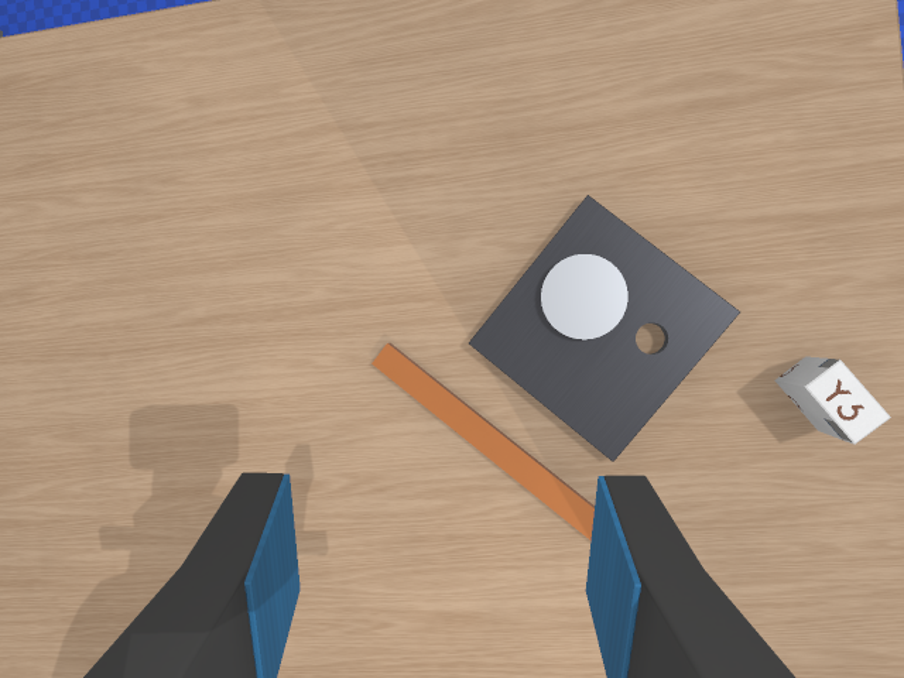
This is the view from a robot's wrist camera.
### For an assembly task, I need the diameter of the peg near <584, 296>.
~4.8cm

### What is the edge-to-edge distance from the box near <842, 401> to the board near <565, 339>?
~4.1cm

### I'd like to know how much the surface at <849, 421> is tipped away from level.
~1 deg

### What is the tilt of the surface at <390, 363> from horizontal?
~0 deg

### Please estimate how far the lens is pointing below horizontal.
~81 deg

